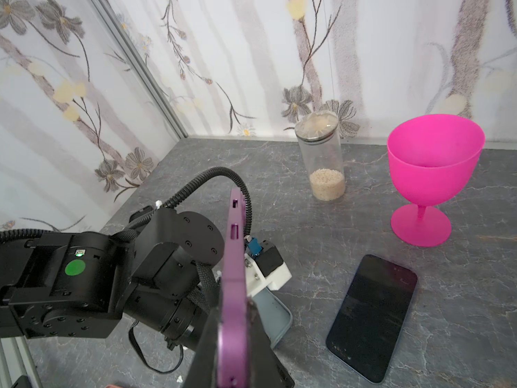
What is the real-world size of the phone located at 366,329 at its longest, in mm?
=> Around 145 millimeters
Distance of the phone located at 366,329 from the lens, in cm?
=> Around 30.7 centimeters
